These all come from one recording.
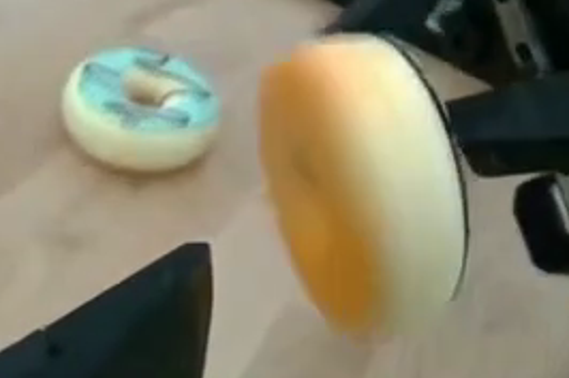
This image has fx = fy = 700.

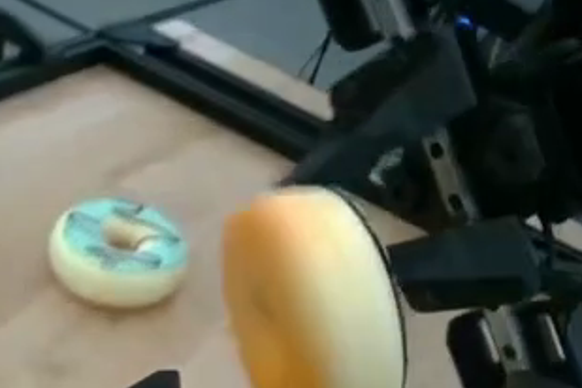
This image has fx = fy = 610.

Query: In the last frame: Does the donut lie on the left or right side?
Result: Left.
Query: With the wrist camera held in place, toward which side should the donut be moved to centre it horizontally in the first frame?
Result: Right.
